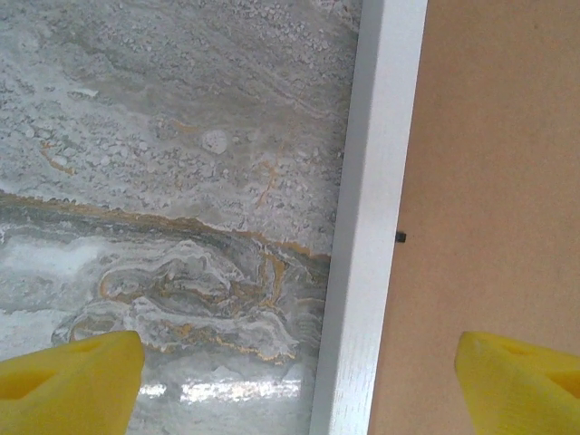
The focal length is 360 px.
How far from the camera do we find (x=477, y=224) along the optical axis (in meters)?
0.182

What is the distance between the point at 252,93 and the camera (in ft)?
0.503

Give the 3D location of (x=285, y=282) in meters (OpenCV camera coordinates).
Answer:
(-0.004, 0.030, 0.165)

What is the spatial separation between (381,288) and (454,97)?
0.100 m

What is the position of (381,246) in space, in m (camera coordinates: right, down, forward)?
(0.039, 0.013, 0.160)

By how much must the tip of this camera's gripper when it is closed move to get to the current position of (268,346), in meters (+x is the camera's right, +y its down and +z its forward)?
(-0.013, 0.025, 0.074)

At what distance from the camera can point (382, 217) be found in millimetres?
160

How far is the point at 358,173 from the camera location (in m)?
0.158

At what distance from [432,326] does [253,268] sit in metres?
0.096

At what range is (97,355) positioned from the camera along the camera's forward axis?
7.5cm

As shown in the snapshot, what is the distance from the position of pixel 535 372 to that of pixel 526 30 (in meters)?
0.181

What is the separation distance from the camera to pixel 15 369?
0.071m

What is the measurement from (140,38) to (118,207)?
0.069m

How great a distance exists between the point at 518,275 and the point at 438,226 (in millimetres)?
53

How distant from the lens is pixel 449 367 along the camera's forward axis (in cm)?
18.5

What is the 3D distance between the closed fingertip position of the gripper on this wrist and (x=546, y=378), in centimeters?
5.4

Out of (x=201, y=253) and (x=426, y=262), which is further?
(x=426, y=262)

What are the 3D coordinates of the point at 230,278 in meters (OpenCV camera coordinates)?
(-0.029, 0.027, 0.160)

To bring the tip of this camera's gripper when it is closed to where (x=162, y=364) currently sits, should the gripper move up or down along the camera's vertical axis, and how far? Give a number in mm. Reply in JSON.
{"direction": "down", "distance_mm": 30}

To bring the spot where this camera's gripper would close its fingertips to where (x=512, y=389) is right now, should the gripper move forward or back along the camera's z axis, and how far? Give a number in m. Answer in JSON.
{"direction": "back", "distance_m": 0.023}

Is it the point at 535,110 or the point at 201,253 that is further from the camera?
the point at 535,110

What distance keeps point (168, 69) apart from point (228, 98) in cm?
2.7

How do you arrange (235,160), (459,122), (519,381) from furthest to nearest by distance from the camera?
(459,122) → (235,160) → (519,381)

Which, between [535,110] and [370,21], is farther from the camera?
[535,110]

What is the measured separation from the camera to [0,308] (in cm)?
14.2

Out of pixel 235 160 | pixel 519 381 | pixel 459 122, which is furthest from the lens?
pixel 459 122

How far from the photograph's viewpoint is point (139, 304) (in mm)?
153
